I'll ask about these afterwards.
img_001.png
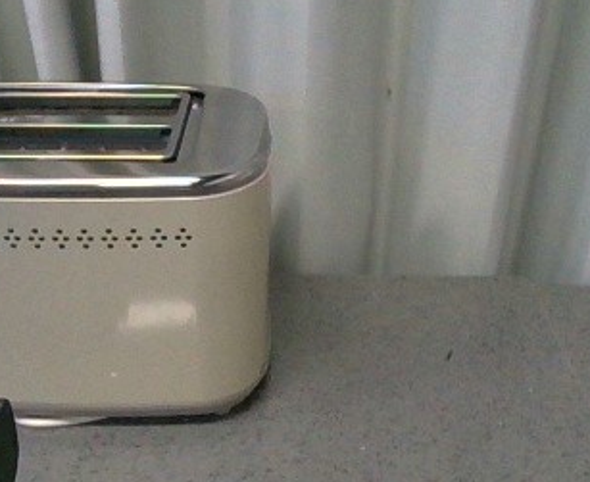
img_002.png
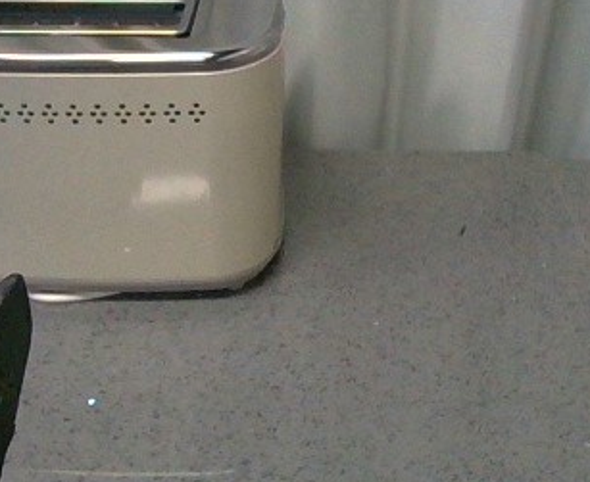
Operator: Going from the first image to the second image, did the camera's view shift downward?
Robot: yes
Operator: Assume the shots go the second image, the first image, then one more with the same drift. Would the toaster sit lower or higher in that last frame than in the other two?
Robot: lower
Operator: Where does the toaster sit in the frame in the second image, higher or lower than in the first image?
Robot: higher
